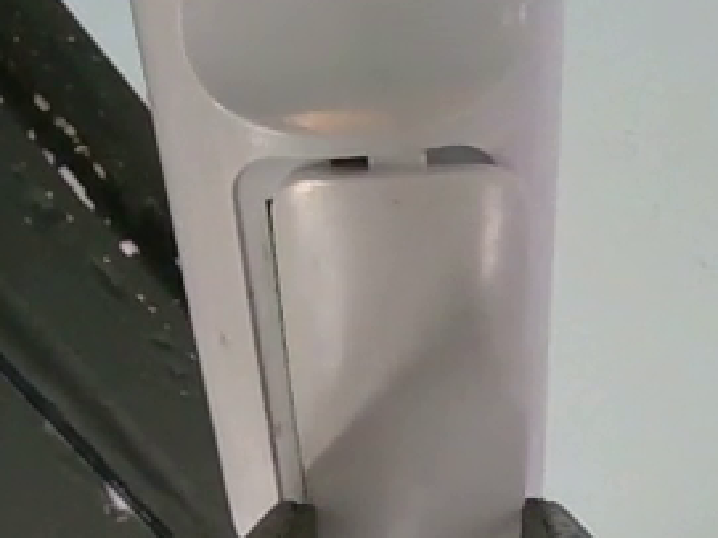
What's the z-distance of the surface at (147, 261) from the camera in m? 0.371 m
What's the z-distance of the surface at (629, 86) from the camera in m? 0.355 m
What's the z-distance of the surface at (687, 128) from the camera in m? 0.357 m
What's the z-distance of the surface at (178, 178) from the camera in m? 0.131 m
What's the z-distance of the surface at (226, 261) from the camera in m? 0.134 m
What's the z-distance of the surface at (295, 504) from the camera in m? 0.133 m
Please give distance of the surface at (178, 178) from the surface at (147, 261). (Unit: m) 0.245 m
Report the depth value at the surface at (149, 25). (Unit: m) 0.123 m
